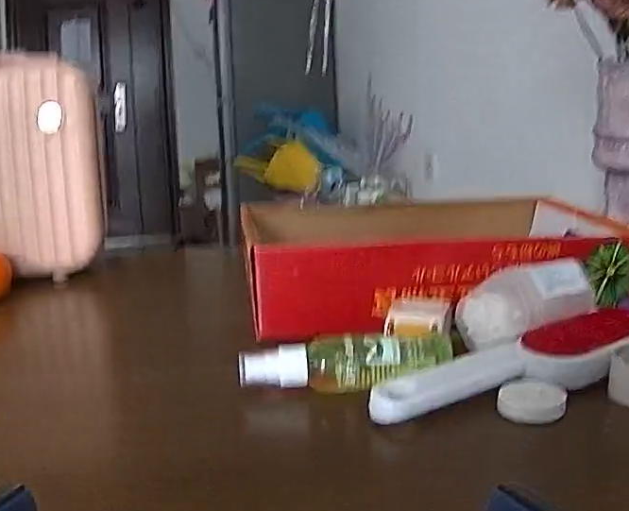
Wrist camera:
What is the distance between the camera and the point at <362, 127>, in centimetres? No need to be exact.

298 cm

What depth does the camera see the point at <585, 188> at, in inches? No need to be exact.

54 in

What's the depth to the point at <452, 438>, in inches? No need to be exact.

14 in

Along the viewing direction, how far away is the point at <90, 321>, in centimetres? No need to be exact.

58 cm

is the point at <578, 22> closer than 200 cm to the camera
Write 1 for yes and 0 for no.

1

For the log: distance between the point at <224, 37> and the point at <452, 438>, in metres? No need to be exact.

3.10 m

